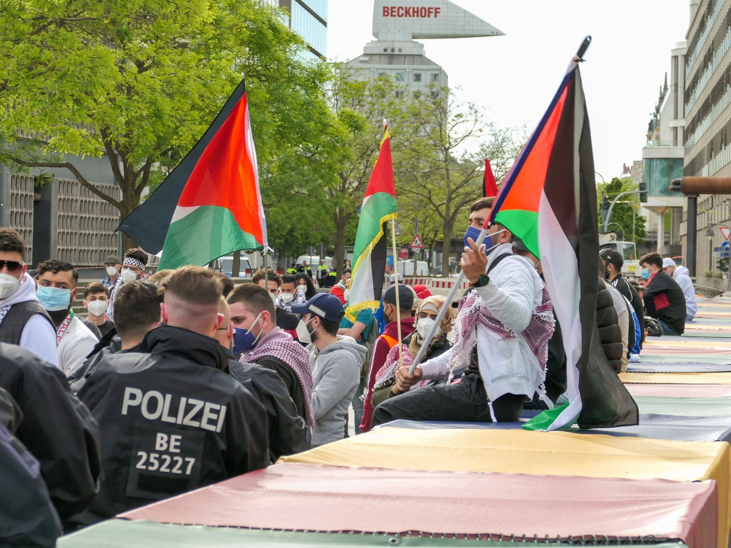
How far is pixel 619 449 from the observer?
16.1 feet

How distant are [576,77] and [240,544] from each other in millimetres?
3539

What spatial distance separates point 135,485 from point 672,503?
2.01m

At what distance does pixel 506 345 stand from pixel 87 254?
1278 inches

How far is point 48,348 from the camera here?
199 inches

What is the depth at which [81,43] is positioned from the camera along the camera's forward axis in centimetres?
1988

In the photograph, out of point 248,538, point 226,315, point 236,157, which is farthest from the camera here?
point 236,157

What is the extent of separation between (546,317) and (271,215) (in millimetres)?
44283

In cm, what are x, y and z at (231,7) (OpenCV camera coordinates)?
(-390, -775, 3088)

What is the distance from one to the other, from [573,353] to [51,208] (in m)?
31.3

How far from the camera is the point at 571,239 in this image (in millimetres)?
5514

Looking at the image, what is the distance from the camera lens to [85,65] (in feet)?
63.7

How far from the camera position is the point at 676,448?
4.83m

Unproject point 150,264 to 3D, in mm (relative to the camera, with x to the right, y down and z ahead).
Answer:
(-7231, -315, 35604)

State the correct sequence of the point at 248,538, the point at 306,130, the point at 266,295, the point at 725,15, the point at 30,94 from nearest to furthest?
the point at 248,538 < the point at 266,295 < the point at 30,94 < the point at 306,130 < the point at 725,15

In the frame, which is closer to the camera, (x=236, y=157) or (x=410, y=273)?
(x=236, y=157)

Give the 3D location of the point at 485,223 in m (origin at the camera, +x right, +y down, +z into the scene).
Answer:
(0.69, -0.29, 6.15)

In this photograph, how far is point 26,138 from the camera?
27.7 meters

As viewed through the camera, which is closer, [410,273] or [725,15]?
[410,273]

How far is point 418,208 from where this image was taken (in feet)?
170

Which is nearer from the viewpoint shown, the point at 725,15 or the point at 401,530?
the point at 401,530

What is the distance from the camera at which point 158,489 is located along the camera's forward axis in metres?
4.16

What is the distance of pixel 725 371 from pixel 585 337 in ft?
15.5
